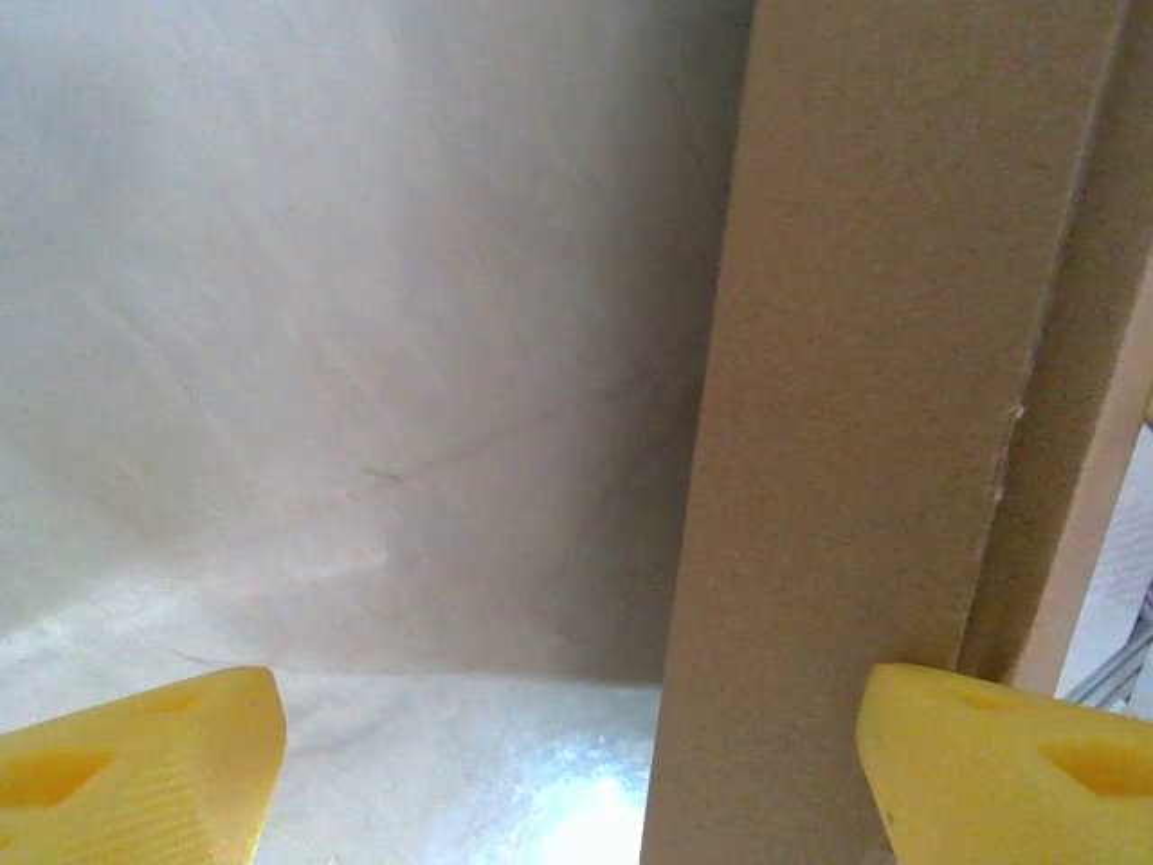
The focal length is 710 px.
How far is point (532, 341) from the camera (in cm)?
13.6
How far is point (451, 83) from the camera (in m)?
0.112
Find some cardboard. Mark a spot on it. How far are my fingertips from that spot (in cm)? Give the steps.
Where the fingertips would meet: at (572, 702), depth ≈ 9.3 cm
Cardboard: at (914, 134), depth ≈ 8.0 cm
Ahead = object depth - fingertip depth = 8.0 - 9.3 = -1.3 cm
Right of the fingertips ≈ 3.9 cm
Down from the fingertips ≈ -7.0 cm
Distance = sqrt(ahead^2 + right^2 + down^2) = sqrt((-1.3)^2 + 3.9^2 + (-7.0)^2) = 8.1 cm
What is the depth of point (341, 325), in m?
0.114
